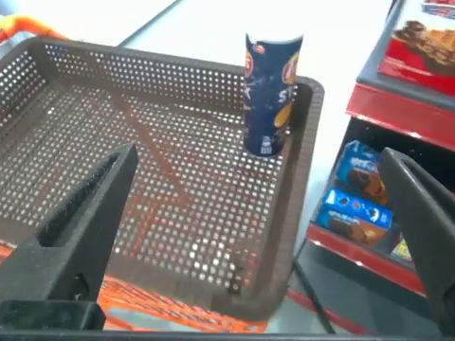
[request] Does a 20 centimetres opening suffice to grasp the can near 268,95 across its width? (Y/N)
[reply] Y
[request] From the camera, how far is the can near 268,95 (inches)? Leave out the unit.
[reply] 14.9
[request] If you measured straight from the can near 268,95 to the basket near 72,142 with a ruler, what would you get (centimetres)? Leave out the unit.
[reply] 34.3
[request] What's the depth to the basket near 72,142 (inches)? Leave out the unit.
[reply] 20.3
